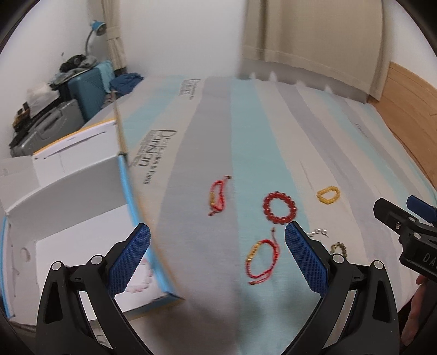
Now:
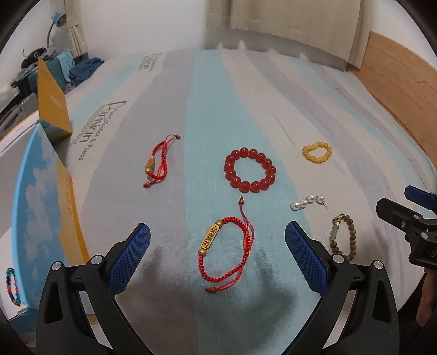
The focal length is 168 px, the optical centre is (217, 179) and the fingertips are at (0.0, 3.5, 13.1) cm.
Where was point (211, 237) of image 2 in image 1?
[255, 251]
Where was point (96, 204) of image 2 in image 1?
[169, 224]
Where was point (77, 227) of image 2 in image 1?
[154, 242]
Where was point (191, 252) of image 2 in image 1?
[241, 260]
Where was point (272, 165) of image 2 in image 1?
[295, 206]
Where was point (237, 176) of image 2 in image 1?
[271, 212]
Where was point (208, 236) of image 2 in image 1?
[252, 250]
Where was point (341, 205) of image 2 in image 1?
[339, 236]
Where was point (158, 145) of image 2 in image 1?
[216, 183]
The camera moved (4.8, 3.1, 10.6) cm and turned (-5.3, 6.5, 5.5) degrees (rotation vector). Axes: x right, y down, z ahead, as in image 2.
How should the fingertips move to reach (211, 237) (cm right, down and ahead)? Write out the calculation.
Same point in image 1: (255, 251)
Lens distortion: too large to triangulate
Depth by eye: about 16.3 cm
Right of the camera: about -0.6 cm
Down from the camera: about 5.9 cm
From the fingertips = (right, down, depth) - fingertips = (-0.6, 5.9, 16.3) - (0.0, 3.5, 13.1) = (-0.6, 2.4, 3.2) cm
Between the fingers? no
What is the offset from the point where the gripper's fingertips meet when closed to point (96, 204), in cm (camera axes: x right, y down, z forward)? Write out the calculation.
Same point in image 1: (169, 224)
Lens distortion: too large to triangulate
Depth by eye: about 18.0 cm
Right of the camera: about -16.2 cm
Down from the camera: about 3.3 cm
From the fingertips = (right, down, depth) - fingertips = (-16.2, 3.3, 18.0) - (0.0, 3.5, 13.1) = (-16.2, -0.2, 4.9) cm
Between the fingers? no
